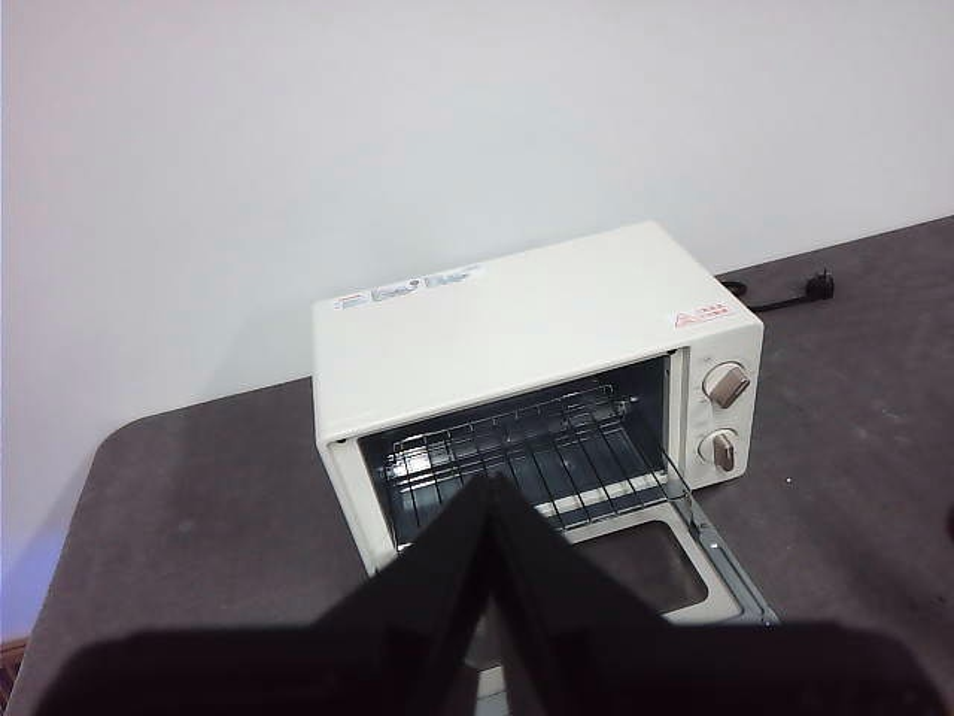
[request] Is the fingertip distance to the cream oven at (537, 381) shorter than 30 inches?
[reply] yes
